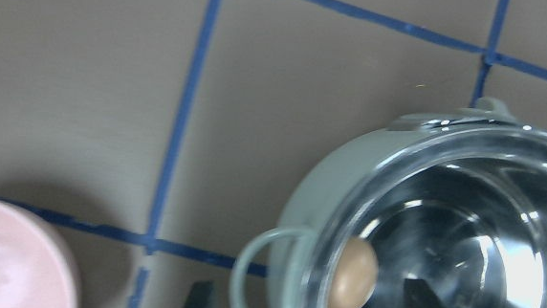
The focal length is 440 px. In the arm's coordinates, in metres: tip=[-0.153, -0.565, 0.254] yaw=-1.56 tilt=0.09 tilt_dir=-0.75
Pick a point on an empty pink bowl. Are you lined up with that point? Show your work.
Empty pink bowl: at (7, 281)
Spot straight below the gripper: (270, 195)
Gap right in the image ≈ -0.217 m
Gap up in the image ≈ -0.062 m
Image right, in the arm's axes = (cos(yaw), sin(yaw)) = (cos(-1.56), sin(-1.56)) = (0.011, -1.000)
Image up, in the arm's axes = (-sin(yaw), cos(yaw)) = (1.000, 0.011)
Move = gap right × image right + gap up × image up = -0.217 × (0.011, -1.000) + (-0.062) × (1.000, 0.011) = (-0.064, 0.216) m
Goal = tip + move = (-0.153, -0.565) + (-0.064, 0.216) = (-0.217, -0.349) m
Distance to move = √((-0.064)² + 0.216²) = 0.225 m
Lined up (within 0.02 m)? 0.225 ≥ 0.02, so no
